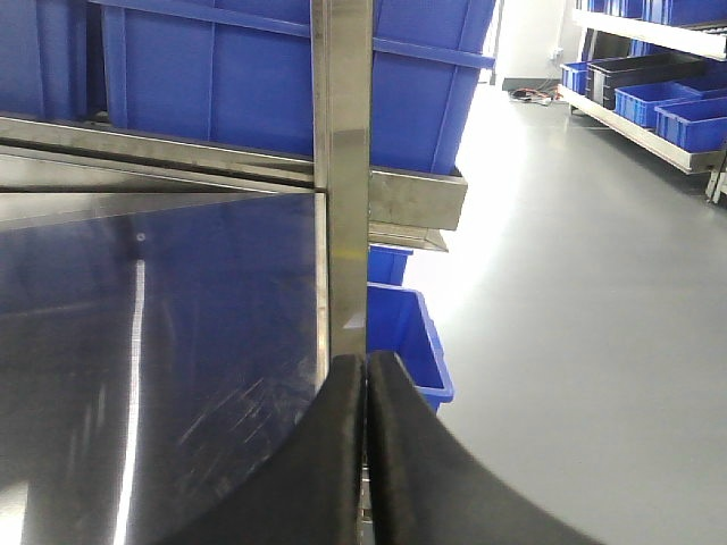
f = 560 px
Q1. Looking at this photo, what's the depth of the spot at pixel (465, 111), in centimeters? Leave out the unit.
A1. 72.0

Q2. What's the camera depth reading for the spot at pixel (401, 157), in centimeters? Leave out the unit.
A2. 74.8

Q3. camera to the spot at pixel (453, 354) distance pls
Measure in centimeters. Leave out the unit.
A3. 164.7

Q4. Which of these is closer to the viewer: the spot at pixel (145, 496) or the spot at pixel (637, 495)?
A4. spot at pixel (145, 496)

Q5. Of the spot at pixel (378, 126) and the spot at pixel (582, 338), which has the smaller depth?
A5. spot at pixel (378, 126)

